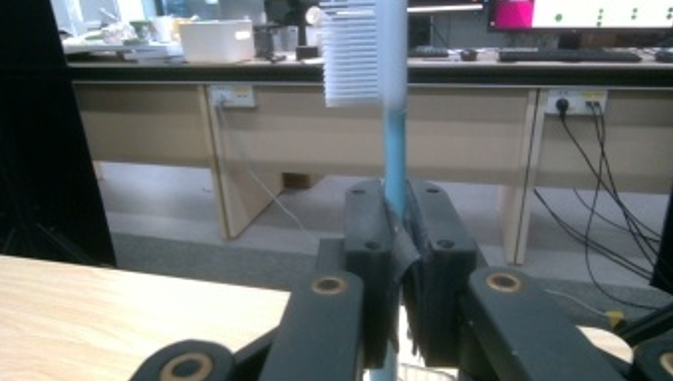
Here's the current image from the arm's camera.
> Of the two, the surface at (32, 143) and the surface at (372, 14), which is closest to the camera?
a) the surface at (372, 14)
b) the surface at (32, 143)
a
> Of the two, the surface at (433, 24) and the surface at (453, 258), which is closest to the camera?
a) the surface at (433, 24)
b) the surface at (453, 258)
b
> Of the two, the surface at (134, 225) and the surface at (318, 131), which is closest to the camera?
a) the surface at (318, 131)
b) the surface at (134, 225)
a
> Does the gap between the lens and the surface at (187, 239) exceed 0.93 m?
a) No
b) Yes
b
